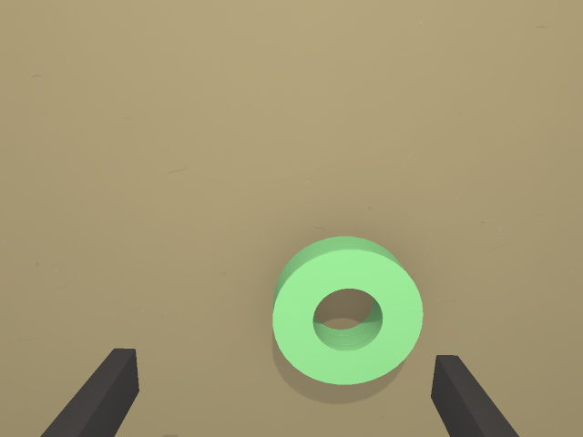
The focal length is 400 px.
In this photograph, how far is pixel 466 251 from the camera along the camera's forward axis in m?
0.194

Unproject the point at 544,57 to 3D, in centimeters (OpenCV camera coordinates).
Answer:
(10.9, -6.9, 17.1)

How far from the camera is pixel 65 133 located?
6.94 inches

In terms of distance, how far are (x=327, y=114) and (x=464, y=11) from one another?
7.0 centimetres

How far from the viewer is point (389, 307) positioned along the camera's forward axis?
0.591 feet

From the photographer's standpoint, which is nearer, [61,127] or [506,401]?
[61,127]

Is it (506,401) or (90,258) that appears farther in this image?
(506,401)

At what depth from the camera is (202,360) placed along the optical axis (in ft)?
0.681

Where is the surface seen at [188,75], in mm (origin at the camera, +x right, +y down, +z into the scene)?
(-44, -62, 171)

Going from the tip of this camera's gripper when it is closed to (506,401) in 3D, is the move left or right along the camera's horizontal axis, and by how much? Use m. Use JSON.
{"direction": "right", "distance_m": 0.119}

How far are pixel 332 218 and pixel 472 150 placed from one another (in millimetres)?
71

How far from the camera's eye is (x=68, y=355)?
206 mm

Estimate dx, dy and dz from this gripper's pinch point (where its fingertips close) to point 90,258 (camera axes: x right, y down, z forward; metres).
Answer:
(-0.095, -0.032, 0.060)

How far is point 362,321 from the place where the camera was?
203mm

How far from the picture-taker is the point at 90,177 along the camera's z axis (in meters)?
0.182

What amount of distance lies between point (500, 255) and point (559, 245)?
29 mm

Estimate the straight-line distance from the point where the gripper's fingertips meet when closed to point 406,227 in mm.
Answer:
94

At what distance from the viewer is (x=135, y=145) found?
0.178 metres

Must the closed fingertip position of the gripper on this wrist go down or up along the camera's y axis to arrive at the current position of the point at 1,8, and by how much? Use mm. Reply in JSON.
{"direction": "up", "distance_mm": 137}

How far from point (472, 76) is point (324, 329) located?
0.135 metres

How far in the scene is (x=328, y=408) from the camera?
21.7 centimetres

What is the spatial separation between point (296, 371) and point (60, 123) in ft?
0.542

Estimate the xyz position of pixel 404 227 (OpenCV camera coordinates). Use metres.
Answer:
(0.054, 0.004, 0.190)

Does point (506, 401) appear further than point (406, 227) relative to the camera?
Yes

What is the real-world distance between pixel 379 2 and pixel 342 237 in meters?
0.102
